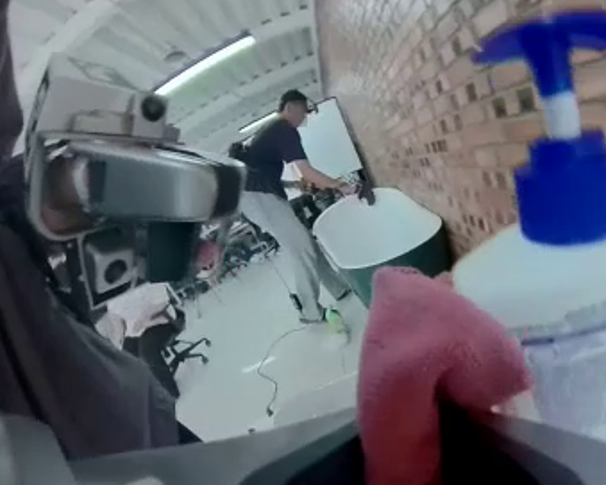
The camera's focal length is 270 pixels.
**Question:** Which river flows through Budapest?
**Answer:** The Danube

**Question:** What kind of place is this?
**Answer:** It is a large indoor room with a pale floor and a brick wall.

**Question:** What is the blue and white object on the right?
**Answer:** It is a bottle with a blue pump top.

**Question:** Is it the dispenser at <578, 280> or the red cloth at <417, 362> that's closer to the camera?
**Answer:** dispenser

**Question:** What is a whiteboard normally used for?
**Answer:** Writing and drawing with markers

